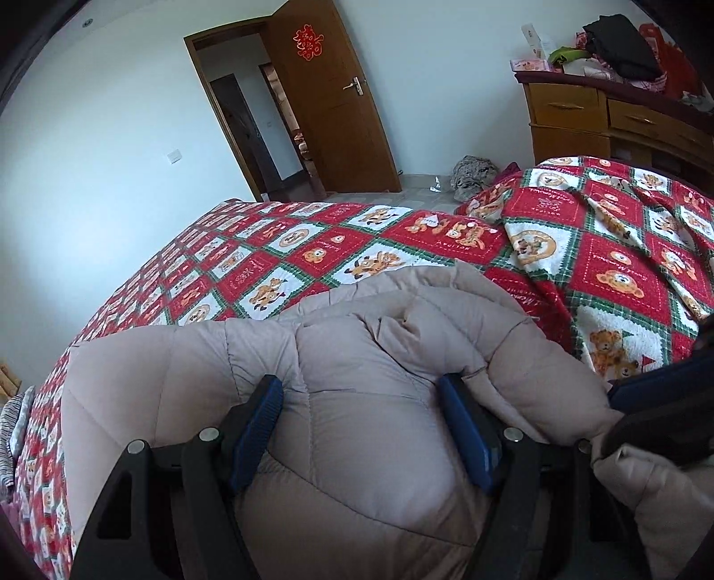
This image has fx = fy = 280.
- The beige padded coat @ (348, 428) is how far from the camera, in mm?
- Close to 95 millimetres.
- I'm wondering how far the beige padded coat @ (348, 428) is from the point at (264, 113). Report lengths in mm.
- Around 4298 millimetres, point to point.
- How far away from the viewer does the point at (264, 113) sit, in mm?
- 3059 millimetres, roughly.
- how much further back is the point at (462, 139) compared to the point at (297, 365)
Report lengths in mm.
- Estimated 1346 millimetres.
- Given the point at (464, 352) and the red teddy-bear bedspread @ (286, 250), return the one farther from the camera.
- The more distant is the red teddy-bear bedspread @ (286, 250).
